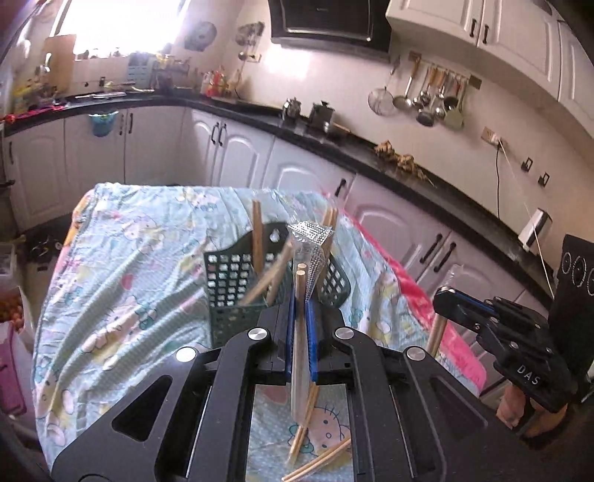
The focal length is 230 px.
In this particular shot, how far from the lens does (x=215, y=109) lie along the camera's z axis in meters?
1.049

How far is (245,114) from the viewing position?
96.1 cm

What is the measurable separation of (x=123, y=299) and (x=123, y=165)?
126.5 cm

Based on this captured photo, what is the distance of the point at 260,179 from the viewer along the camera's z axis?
1.039 m

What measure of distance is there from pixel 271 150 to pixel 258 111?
397mm

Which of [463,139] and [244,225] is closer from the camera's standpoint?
[244,225]

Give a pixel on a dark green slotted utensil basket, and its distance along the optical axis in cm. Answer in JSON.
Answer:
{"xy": [229, 293], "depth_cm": 30.3}

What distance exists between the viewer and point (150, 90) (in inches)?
46.35

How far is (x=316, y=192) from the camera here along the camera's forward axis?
888 millimetres

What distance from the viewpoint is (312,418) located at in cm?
22.3

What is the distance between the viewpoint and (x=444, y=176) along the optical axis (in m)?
1.021

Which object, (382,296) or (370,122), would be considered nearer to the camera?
(382,296)

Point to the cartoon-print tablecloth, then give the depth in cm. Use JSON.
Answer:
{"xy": [129, 282], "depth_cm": 29.1}

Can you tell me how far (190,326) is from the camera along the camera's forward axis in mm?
283

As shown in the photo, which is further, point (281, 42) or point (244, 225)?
point (281, 42)

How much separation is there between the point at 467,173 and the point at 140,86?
2294 mm

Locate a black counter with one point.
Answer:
(335, 136)

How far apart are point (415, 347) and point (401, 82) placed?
54.43 inches

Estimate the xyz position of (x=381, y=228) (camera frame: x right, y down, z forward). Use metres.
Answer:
(0.300, -0.027, 0.778)

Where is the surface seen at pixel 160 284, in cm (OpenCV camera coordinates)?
(-21.9, 7.8, 31.6)
